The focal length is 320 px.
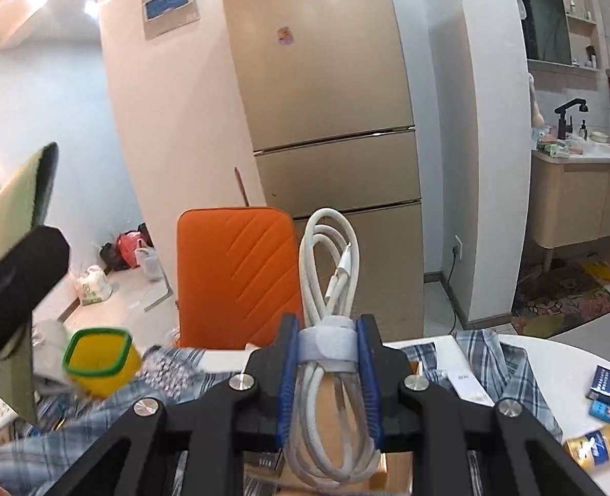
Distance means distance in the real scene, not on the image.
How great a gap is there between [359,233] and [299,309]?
53.2cm

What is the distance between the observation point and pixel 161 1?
3.713ft

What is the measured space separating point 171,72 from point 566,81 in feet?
6.951

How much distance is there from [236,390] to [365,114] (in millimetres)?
953

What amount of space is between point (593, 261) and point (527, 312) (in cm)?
83.6

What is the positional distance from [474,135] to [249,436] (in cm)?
120.0

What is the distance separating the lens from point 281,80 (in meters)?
0.866

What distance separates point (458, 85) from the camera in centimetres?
100.2

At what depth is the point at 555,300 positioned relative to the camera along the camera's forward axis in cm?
132.2

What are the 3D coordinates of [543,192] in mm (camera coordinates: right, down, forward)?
(997, -232, 1029)

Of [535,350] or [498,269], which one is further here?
[498,269]

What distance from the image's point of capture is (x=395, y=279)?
116.2cm

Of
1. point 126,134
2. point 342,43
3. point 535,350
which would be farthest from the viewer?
point 126,134

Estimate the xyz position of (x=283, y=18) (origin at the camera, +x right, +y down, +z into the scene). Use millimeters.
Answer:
(-75, -693, 771)

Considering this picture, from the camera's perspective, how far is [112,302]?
226.8 centimetres

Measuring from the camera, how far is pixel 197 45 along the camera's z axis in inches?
49.52

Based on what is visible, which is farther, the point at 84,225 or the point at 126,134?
the point at 84,225

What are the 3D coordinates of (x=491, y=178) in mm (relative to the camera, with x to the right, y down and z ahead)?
(692, -257, 1006)

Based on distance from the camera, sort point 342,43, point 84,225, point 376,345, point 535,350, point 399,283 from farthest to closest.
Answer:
point 84,225 > point 399,283 > point 342,43 > point 535,350 > point 376,345

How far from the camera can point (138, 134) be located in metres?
1.493

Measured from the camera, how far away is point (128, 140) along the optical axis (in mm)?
1514

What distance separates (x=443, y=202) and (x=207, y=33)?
1.487 meters

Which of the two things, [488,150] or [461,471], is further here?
[488,150]
